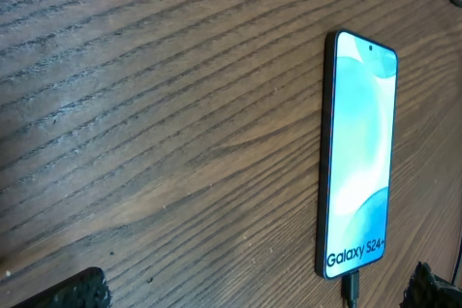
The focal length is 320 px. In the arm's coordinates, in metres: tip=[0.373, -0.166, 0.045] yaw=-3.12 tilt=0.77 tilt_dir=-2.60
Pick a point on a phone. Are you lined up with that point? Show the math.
Phone: pixel (360, 72)
Where the gripper would land if lowered straight down: (177, 240)
Error right in the picture ~ 0.124 m
Error up in the picture ~ 0.088 m
Picture right, in the arm's axes = (cos(yaw), sin(yaw)) = (cos(-3.12), sin(-3.12)) = (-1.000, -0.022)
Picture up, in the arm's axes = (-sin(yaw), cos(yaw)) = (0.022, -1.000)
Move = error right * picture right + error up * picture up = 0.124 * (-1.000, -0.022) + 0.088 * (0.022, -1.000) = (-0.122, -0.091) m
New position = tip + move = (0.373, -0.166) + (-0.122, -0.091) = (0.251, -0.257) m
Distance to move = sqrt((-0.122)**2 + (-0.091)**2) = 0.152 m
Lined up (within 0.02 m)? 0.152 >= 0.02, so no
